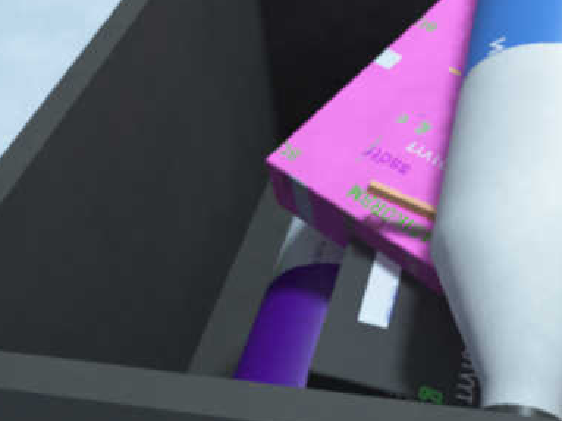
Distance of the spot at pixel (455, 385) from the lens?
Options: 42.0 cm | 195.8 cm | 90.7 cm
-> 42.0 cm
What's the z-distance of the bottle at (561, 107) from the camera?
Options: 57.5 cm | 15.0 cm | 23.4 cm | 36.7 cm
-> 36.7 cm
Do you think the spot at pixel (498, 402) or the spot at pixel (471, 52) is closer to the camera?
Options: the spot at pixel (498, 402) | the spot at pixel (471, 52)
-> the spot at pixel (498, 402)
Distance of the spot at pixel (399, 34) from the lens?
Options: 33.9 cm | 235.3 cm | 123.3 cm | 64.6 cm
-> 64.6 cm
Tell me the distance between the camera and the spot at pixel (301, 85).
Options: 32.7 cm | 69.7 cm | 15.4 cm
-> 69.7 cm
